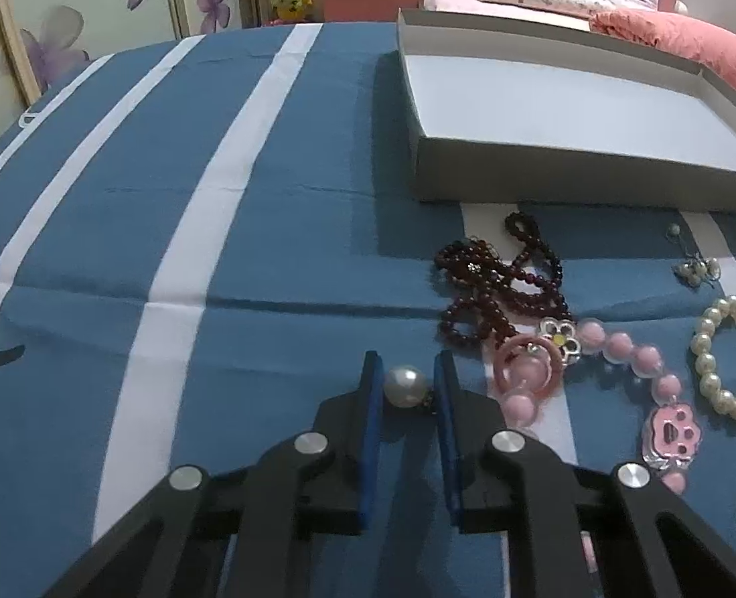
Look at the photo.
- proximity winner pixel x=534, y=342 vs pixel x=243, y=126: pixel x=534, y=342
- pixel x=586, y=335/pixel x=478, y=120 closer to camera: pixel x=586, y=335
- pixel x=660, y=425 or pixel x=163, y=345 farther away: pixel x=163, y=345
- pixel x=260, y=226 observed depth: 18 cm
- distance between pixel x=660, y=425 and pixel x=478, y=120: 19 cm
